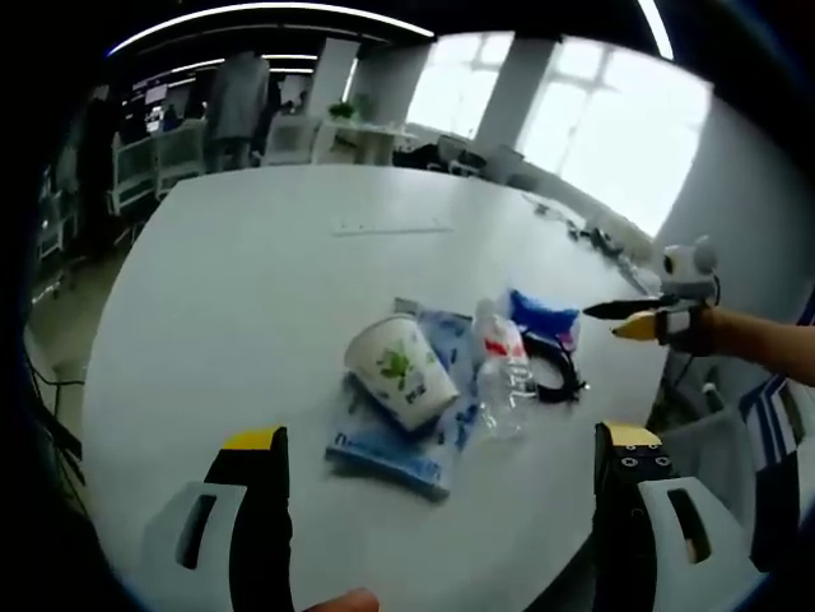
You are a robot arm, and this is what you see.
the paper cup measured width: 6cm
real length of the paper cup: 9cm
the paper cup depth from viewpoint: 20cm
